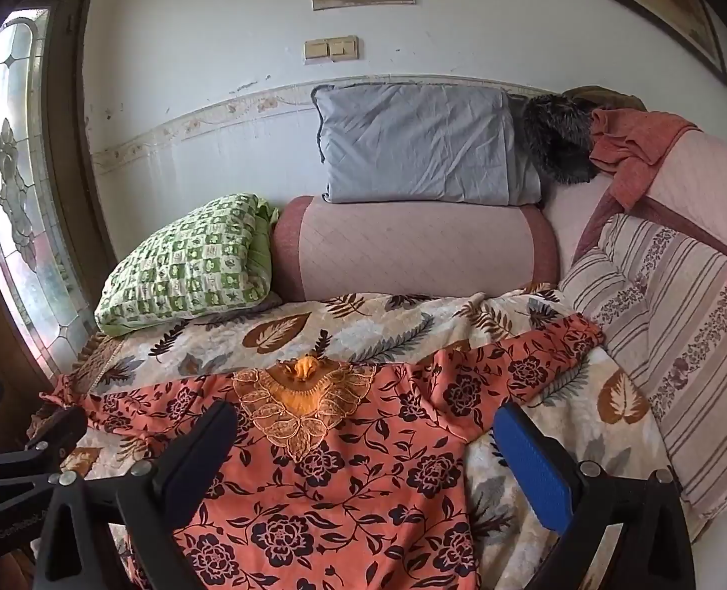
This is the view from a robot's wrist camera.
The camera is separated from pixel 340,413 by 18 in.
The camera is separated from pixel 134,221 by 40 in.
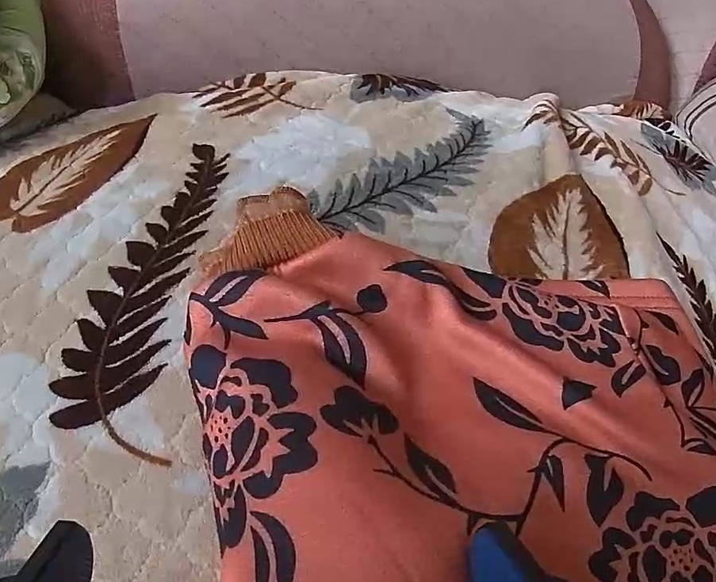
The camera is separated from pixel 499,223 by 13 in.
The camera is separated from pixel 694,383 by 7 in.
